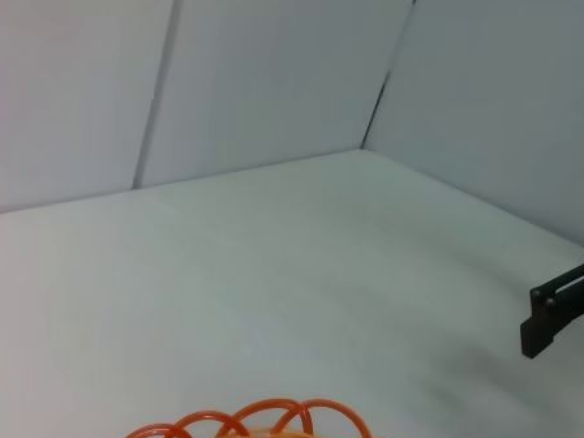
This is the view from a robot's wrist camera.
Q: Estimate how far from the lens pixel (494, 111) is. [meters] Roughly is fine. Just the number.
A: 0.91
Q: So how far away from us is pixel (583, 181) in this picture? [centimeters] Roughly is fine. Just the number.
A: 87
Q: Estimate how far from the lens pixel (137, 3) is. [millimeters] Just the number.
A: 567
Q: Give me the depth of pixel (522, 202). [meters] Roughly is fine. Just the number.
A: 0.91
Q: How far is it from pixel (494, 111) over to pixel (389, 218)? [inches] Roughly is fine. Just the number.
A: 9
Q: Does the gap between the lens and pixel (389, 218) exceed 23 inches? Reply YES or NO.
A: YES
